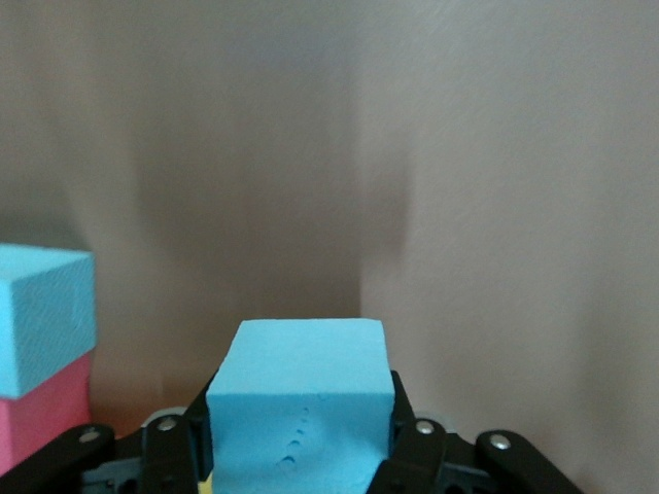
the spot at <172, 124> z distance from camera	8.5 inches
the spot at <437, 289> depth (from camera)	8.7 inches
the spot at <211, 19>–the spot at <523, 326> distance	9.2 inches
depth diff the spot at <620, 367> - the spot at <18, 394>	1.4 inches
the spot at <523, 326> depth	8.8 inches
line length the spot at <172, 124> to the spot at <437, 289>	6.7 inches
